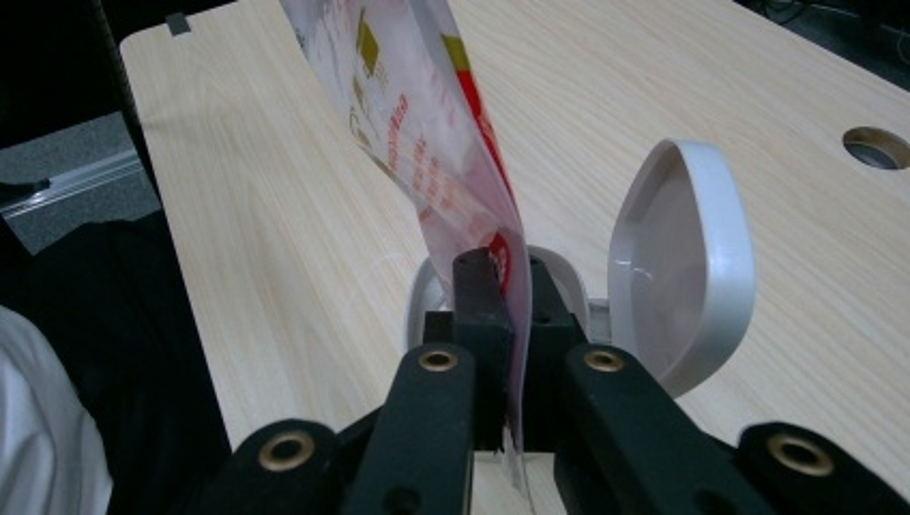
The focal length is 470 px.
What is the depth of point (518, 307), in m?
0.082
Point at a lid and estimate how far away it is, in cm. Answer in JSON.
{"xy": [681, 273], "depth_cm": 13.6}
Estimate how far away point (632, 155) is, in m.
0.377
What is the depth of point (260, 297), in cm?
32.1
